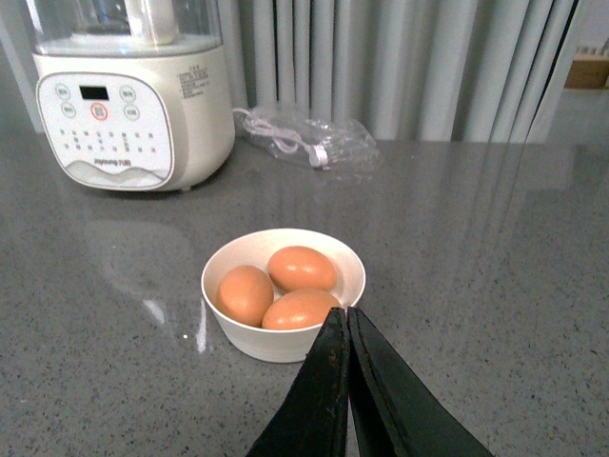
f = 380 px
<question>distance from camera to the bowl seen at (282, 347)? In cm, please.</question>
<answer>I'd say 23.9 centimeters.</answer>
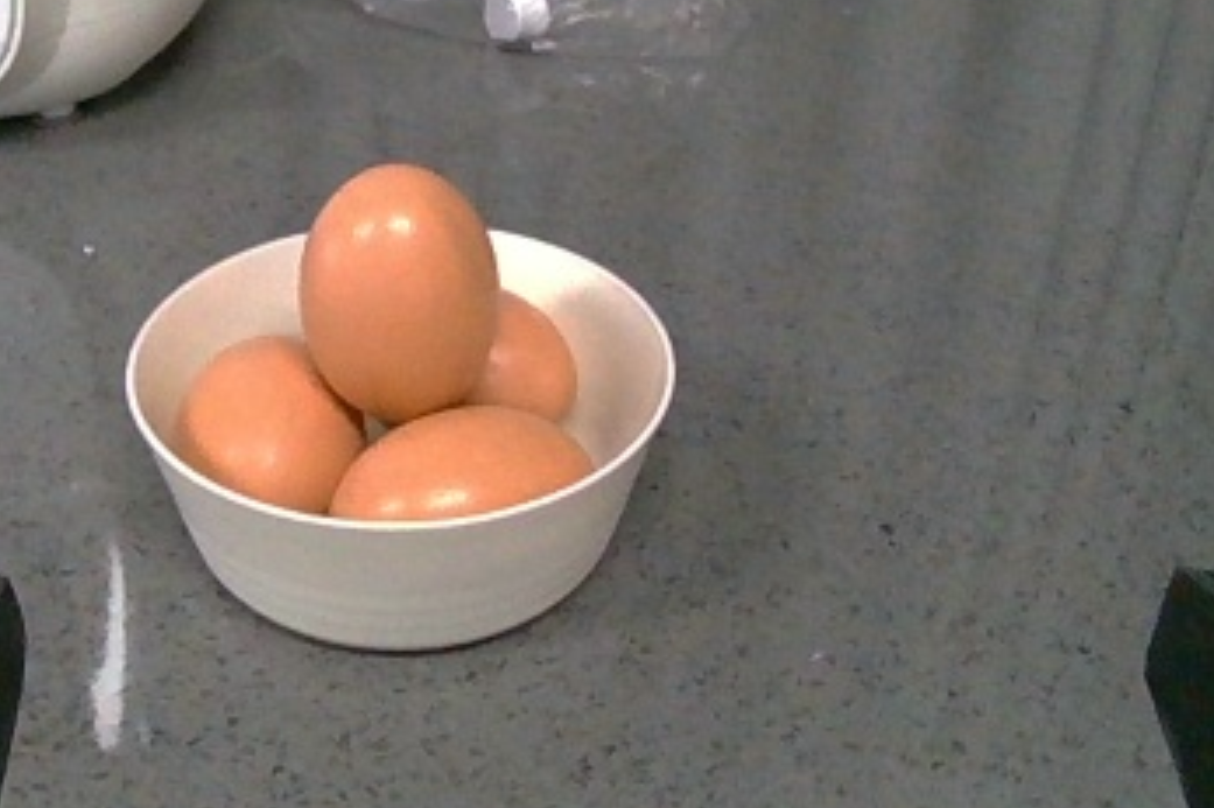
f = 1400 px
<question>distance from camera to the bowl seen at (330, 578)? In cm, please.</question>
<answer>I'd say 26.9 centimeters.</answer>
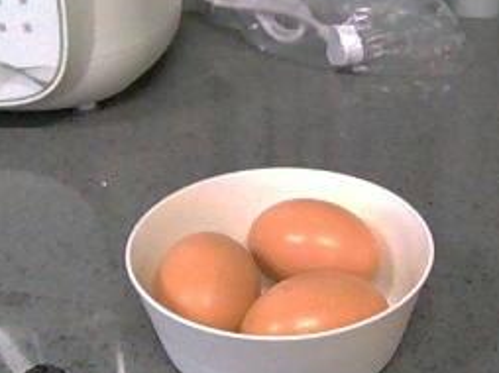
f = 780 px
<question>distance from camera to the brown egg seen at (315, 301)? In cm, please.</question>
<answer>I'd say 27.7 centimeters.</answer>
